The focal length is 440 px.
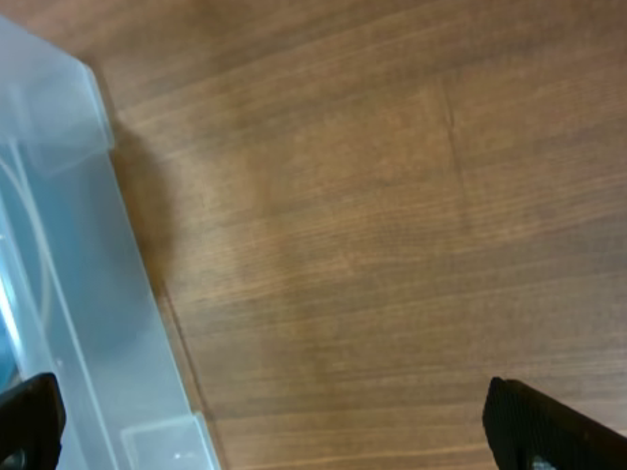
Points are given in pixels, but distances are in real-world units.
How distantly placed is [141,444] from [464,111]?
0.276m

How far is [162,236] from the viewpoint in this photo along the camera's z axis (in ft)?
1.020

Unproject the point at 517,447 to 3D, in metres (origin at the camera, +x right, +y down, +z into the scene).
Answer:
(0.039, 0.041, 0.086)

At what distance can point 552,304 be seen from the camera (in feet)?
0.855

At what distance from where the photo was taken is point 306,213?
286mm

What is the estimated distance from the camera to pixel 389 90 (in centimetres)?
26.9

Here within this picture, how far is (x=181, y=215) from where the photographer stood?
12.05 inches

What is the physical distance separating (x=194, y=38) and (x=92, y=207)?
0.132m

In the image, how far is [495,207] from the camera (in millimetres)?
262

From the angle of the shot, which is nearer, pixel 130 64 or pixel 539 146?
pixel 539 146

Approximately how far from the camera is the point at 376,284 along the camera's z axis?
28.1 cm

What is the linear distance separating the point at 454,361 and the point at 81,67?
1.052ft

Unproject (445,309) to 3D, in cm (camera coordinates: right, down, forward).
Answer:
(7.9, 4.6, 27.4)

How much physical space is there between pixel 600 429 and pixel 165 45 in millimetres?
314

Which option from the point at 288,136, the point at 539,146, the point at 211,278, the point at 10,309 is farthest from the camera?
the point at 211,278

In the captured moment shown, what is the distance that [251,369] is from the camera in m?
0.306

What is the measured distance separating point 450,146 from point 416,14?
8.0 centimetres

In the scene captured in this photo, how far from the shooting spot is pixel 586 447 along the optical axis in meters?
0.069

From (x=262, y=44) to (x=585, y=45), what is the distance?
0.603ft

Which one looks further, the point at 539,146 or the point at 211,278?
the point at 211,278

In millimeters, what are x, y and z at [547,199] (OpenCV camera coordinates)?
(131, -20, 256)

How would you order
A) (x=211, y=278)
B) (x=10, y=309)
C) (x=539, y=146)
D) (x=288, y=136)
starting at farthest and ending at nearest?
(x=211, y=278), (x=288, y=136), (x=539, y=146), (x=10, y=309)
